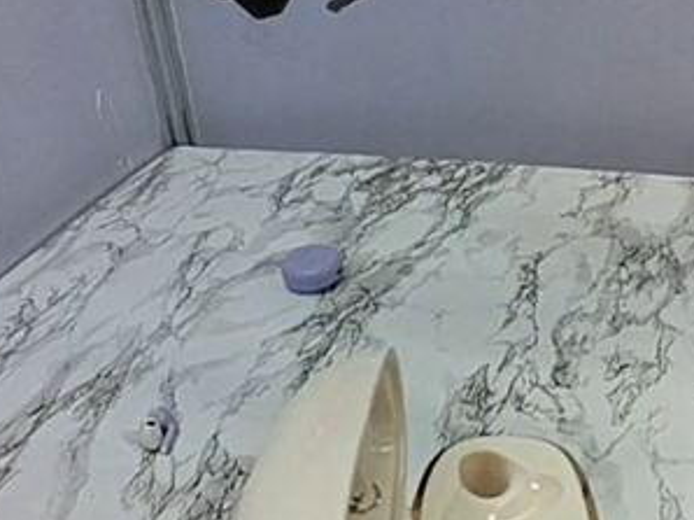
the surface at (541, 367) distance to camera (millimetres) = 497
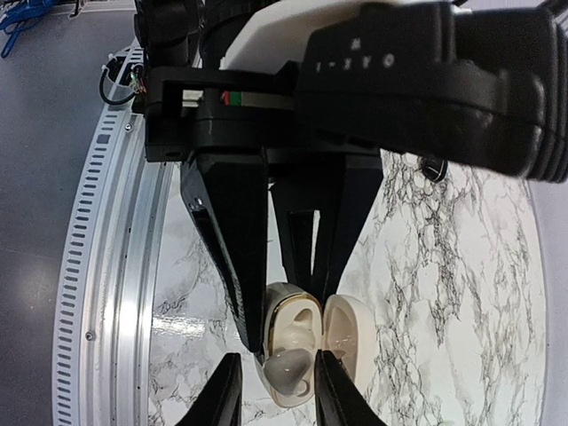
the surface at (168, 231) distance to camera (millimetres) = 348
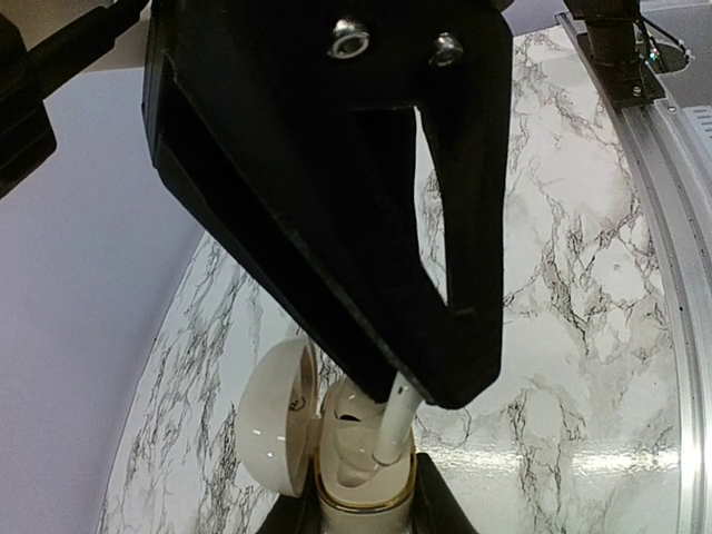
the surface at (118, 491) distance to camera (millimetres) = 429
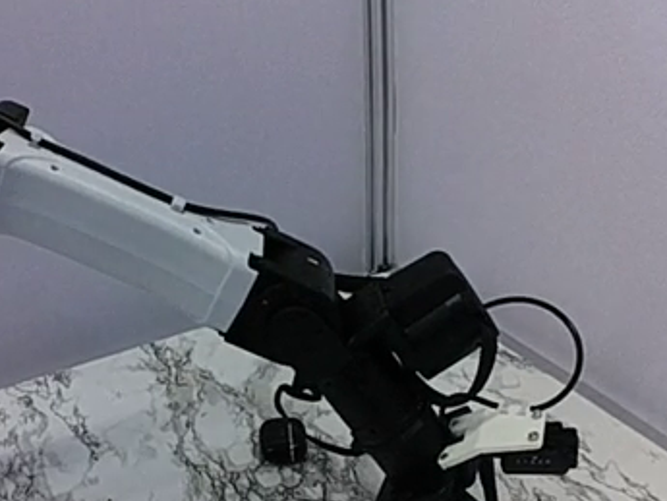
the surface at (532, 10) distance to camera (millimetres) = 671
